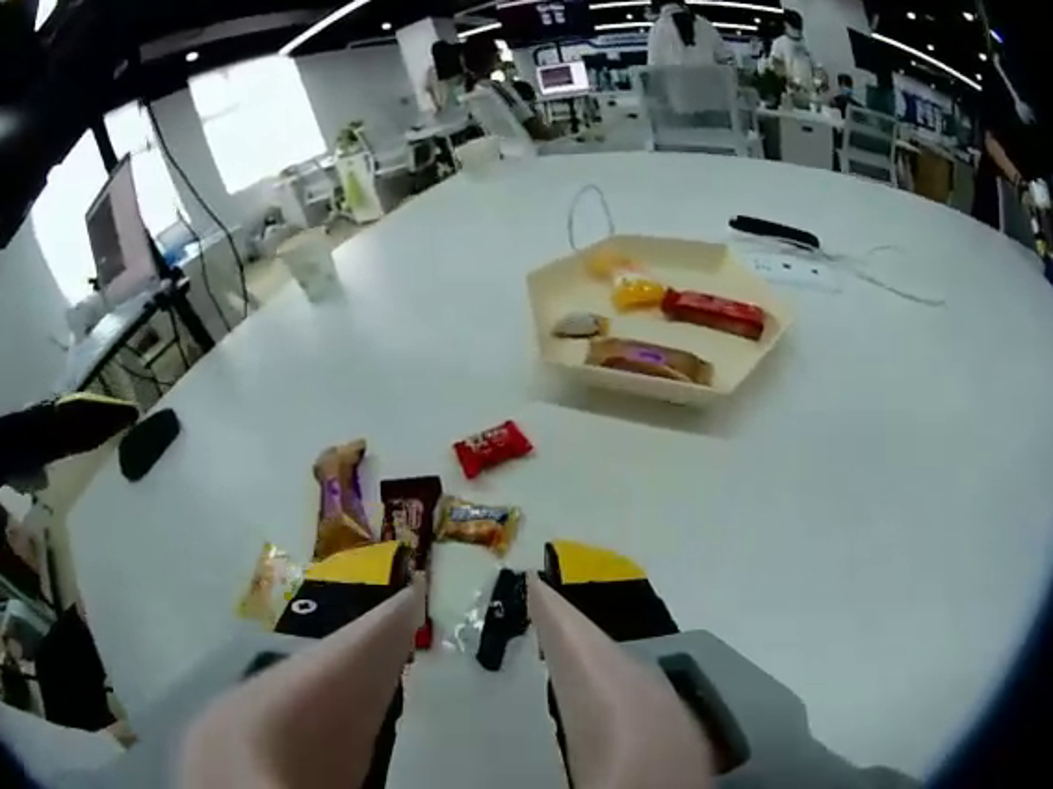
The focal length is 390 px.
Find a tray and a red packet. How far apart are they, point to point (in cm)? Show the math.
Tray: at (563, 286), depth ≈ 33.0 cm
Red packet: at (500, 444), depth ≈ 21.9 cm
Difference in the image plane ≈ 12.8 cm
Depth difference = 33.0 - 21.9 = 11.1 cm
Straight-line distance = sqrt(difference in the image plane^2 + depth difference^2) = sqrt(12.8^2 + 11.1^2) = 16.9 cm
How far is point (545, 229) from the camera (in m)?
0.49
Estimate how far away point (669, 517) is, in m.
0.17
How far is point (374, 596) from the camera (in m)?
0.07
